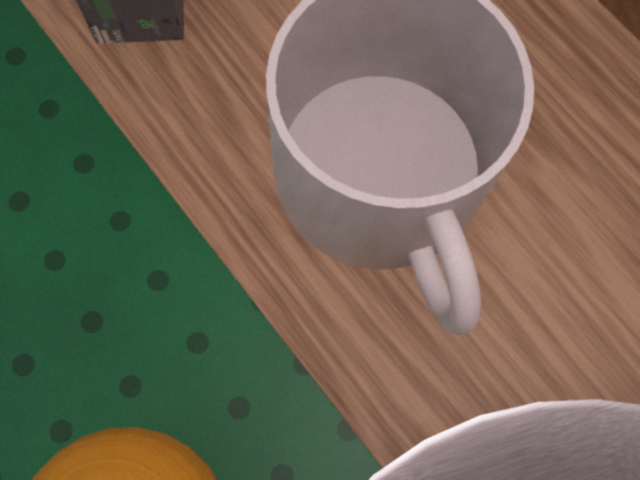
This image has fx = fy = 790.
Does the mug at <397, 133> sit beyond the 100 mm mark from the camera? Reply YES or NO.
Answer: YES
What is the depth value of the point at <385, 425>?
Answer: roughly 297 mm
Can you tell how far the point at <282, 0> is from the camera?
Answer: roughly 349 mm
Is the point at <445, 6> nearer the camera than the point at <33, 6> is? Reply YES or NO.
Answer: YES
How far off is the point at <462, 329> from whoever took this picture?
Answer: roughly 260 mm
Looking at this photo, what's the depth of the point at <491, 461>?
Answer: roughly 278 mm
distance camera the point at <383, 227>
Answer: roughly 262 mm
